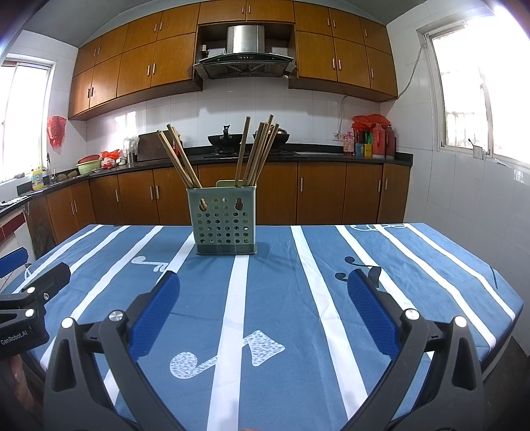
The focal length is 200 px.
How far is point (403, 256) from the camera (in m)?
0.390
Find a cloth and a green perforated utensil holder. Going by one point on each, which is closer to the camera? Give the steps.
Cloth: pixel (264, 341), depth ~ 21.6 cm
Green perforated utensil holder: pixel (223, 228), depth ~ 40.1 cm
Comparison: 21.6 < 40.1
Closer: cloth
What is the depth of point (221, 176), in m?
1.500
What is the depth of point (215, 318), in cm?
25.2
